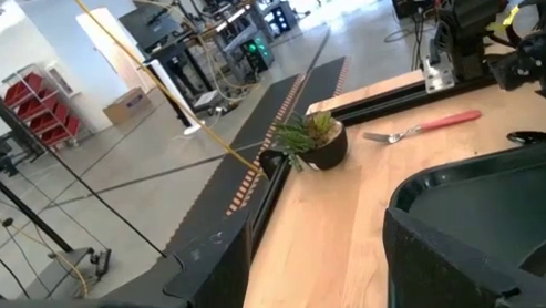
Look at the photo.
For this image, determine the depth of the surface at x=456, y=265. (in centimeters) About 6.6 centimeters.
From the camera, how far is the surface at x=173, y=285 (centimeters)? About 6.1 centimeters.
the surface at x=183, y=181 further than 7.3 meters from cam No.
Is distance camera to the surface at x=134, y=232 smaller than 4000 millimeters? Yes.
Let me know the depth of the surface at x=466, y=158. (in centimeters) About 49.2 centimeters.
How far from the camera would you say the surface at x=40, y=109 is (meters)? About 5.733 meters.
